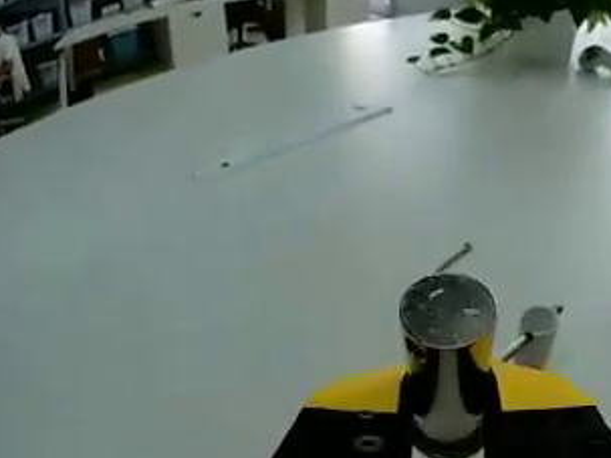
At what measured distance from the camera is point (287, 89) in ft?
2.370

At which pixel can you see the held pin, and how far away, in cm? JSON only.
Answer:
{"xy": [446, 333], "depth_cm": 7.9}

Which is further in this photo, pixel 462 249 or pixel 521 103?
pixel 521 103

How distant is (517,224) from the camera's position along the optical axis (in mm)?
345

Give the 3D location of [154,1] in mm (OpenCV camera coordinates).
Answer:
(-1842, -2340, 4043)

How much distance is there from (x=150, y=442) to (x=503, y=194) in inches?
14.72

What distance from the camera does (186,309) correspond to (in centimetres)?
32.8

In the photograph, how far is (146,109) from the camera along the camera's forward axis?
0.746 metres

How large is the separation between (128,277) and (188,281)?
0.066m

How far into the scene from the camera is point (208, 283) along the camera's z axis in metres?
0.350

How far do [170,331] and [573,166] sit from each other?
44.0cm

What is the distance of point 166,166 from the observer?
539mm

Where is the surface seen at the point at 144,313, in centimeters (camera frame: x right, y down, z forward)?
(-13.6, 7.0, 33.0)

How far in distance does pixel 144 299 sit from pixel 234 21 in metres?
3.859

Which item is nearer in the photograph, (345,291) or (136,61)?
(345,291)

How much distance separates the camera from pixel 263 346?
29.0 cm

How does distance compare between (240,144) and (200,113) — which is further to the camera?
(200,113)

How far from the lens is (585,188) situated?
1.210 feet
